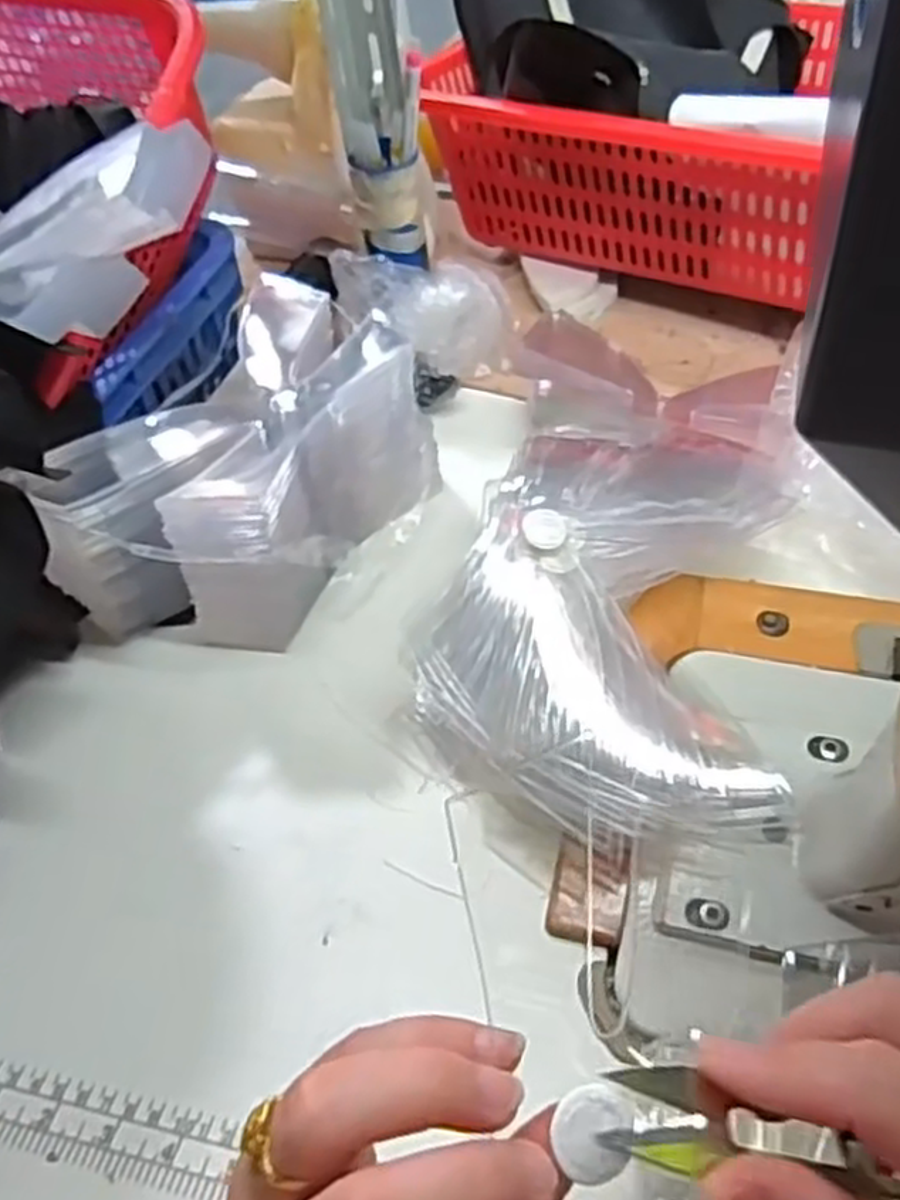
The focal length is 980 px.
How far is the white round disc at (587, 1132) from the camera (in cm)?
22.4
